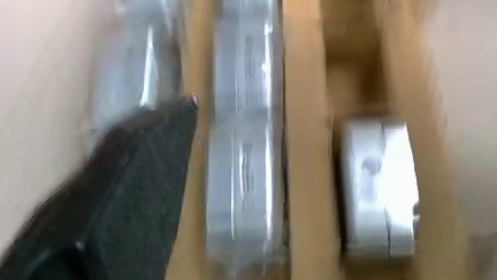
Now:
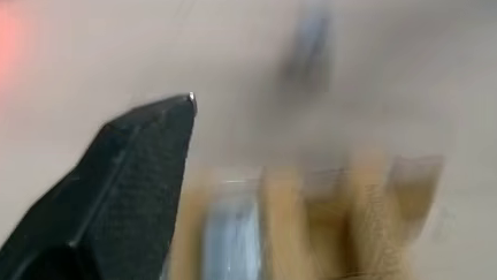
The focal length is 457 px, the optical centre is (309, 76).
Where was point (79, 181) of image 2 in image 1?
on the gripper
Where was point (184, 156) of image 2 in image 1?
on the gripper
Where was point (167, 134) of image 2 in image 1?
on the gripper
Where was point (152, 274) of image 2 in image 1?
on the gripper
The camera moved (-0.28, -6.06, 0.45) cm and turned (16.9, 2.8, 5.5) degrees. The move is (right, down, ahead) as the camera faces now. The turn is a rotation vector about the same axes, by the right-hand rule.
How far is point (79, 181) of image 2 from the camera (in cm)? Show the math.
In image 1: it moves with the camera, so can't triangulate
Depth by eye ≈ 6.3 cm
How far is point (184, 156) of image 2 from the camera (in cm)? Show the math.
In image 1: it moves with the camera, so can't triangulate
Depth by eye ≈ 9.4 cm
